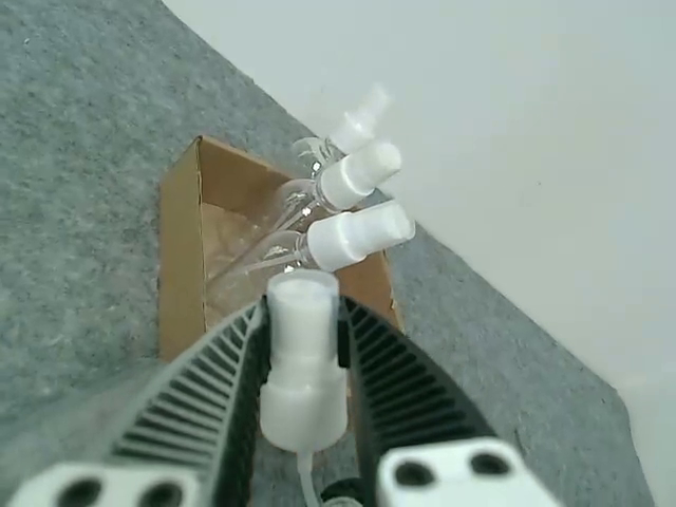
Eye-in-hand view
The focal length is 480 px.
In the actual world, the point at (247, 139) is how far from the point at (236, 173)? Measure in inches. 2.6 in.
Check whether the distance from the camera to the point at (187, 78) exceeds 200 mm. Yep.
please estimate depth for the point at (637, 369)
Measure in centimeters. 67.7 cm.
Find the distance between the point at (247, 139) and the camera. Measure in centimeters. 36.2 cm.
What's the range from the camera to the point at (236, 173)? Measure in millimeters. 305 mm.
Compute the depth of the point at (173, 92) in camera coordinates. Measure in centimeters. 33.6 cm.
